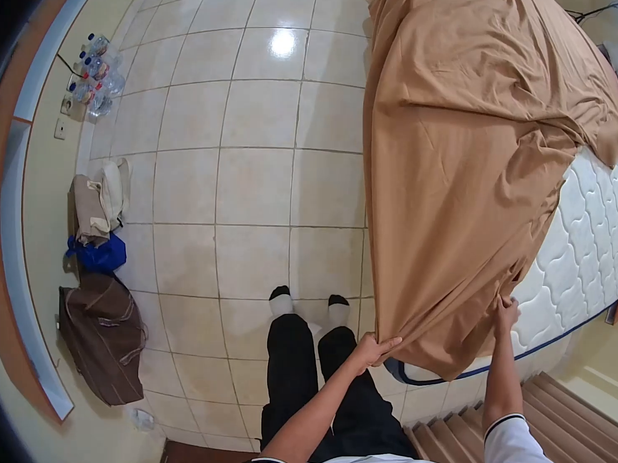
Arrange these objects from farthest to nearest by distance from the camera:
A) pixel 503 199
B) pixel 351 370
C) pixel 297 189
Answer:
pixel 297 189 → pixel 503 199 → pixel 351 370

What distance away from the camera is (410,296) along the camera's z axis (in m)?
0.482

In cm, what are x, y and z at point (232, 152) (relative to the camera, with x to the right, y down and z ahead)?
(-30.9, -30.5, 94.6)

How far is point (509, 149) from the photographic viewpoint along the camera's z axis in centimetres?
46.2

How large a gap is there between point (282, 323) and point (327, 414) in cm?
56.8

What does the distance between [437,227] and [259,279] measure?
2.364ft

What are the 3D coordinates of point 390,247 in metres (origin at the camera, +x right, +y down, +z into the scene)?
(0.161, 0.032, 0.490)

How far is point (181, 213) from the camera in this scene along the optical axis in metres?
0.949

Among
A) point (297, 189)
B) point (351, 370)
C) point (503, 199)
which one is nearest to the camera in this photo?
point (351, 370)

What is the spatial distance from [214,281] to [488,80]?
1153 millimetres

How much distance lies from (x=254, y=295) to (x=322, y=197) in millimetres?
476

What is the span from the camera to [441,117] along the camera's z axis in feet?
1.500

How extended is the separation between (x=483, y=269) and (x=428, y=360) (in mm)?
251

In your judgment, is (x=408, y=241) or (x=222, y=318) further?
(x=222, y=318)

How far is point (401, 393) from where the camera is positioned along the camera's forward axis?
111.5 cm

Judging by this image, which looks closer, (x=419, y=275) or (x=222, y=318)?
(x=419, y=275)

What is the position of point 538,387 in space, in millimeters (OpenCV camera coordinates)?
(1563, 1139, 994)

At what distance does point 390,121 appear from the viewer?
1.544 ft

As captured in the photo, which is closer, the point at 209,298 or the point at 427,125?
the point at 427,125

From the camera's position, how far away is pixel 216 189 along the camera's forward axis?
3.103ft

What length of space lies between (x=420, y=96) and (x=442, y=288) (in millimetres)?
413

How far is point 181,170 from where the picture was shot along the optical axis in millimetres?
918

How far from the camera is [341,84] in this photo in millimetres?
912
